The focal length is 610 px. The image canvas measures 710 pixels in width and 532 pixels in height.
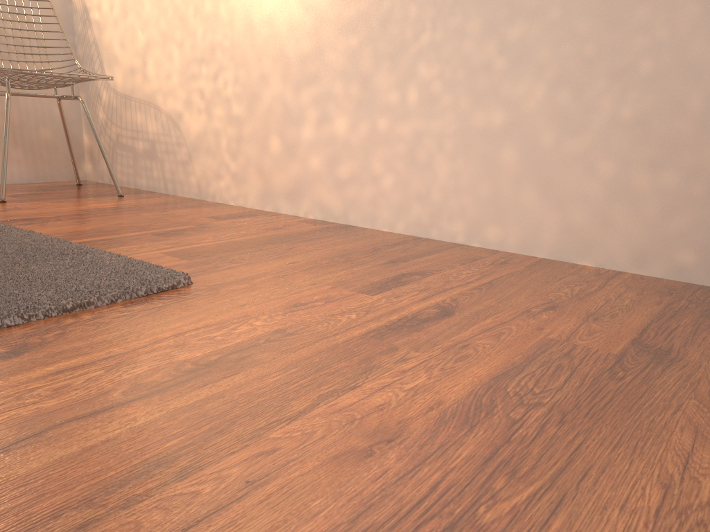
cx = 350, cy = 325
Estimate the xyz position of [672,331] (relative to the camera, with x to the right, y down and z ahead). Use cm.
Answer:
(62, 1, 117)

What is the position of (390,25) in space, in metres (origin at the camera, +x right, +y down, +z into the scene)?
(0.12, -0.93, 1.90)

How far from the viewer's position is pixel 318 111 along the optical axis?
6.99 feet

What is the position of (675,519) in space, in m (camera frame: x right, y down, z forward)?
(0.32, 0.19, 0.60)

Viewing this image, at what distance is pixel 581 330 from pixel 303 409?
62cm

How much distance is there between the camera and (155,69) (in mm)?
2572

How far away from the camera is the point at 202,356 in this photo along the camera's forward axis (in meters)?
0.93

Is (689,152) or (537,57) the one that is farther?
(537,57)

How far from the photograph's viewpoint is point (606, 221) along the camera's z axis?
1655 millimetres

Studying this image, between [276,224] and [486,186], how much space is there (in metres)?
0.71

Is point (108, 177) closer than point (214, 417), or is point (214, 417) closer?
point (214, 417)

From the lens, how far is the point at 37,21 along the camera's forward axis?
2.70 metres

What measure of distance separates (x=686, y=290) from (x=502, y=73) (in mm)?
775

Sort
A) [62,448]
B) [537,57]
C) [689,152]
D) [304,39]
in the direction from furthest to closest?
[304,39] > [537,57] > [689,152] > [62,448]

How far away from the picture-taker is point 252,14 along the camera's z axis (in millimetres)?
2205

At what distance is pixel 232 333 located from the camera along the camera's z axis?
104cm

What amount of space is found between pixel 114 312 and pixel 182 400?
408 mm

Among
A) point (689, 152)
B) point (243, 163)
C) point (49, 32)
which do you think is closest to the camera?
point (689, 152)

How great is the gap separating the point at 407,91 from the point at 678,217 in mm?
877

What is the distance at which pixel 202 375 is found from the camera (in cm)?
87

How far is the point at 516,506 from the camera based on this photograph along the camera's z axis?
1.99 feet

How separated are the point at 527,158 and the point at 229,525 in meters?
1.49

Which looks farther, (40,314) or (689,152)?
(689,152)
